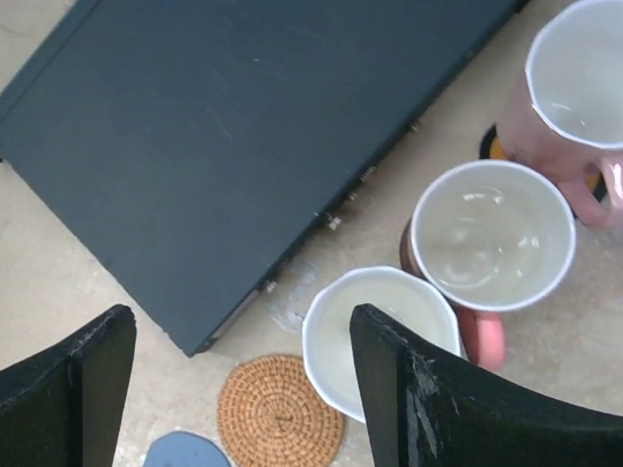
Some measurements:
Query: After a horizontal flip of this photo, the pink cup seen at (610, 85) would be on which side of the gripper: right or left?
Result: left
Query: To separate the pink cup from the gripper, is it good advice to move the pink cup toward the camera image's left?
Result: no
